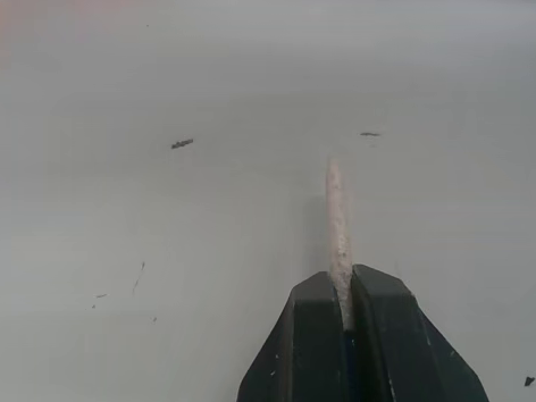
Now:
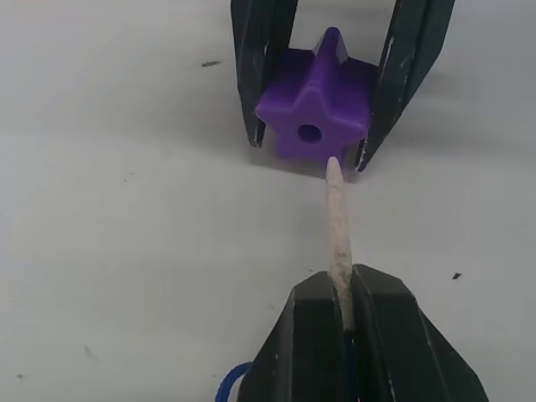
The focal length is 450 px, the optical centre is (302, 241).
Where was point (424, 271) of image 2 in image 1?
[485, 377]
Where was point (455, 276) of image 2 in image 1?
[524, 377]
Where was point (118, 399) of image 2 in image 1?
out of view
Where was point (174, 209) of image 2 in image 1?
[160, 333]
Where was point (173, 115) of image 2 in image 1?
[144, 209]
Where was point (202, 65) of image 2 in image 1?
[173, 146]
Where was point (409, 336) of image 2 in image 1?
on the gripper
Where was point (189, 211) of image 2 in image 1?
[179, 334]
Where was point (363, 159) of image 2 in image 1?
moved
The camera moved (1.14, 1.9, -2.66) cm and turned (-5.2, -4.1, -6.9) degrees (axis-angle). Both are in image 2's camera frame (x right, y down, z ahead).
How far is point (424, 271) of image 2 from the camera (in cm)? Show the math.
Same point in image 1: (485, 377)
Lens distortion: small
Without the rotation = (485, 377) rotated by (5.2, 4.1, 6.9) degrees = (503, 360)
Shift in y = 360 − 271 = 89 px
Pixels from centre = 360 − 241 = 119 px
Depth = (focal length × move down − pixels from centre × move ahead) / shift = (450 × 1.9 − 119 × (-2.66)) / 89 = (855 − (-316.54)) / 89 = 1171.54 / 89 = 13.2 cm
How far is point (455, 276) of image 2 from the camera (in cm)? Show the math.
Same point in image 1: (524, 377)
Lens distortion: small
Without the rotation = (524, 377) rotated by (5.2, 4.1, 6.9) degrees = (543, 365)
Shift in y = 365 − 276 = 89 px
Pixels from centre = 365 − 241 = 124 px
Depth = (focal length × move down − pixels from centre × move ahead) / shift = (450 × 1.9 − 124 × (-2.66)) / 89 = (855 − (-329.84)) / 89 = 1184.84 / 89 = 13.3 cm
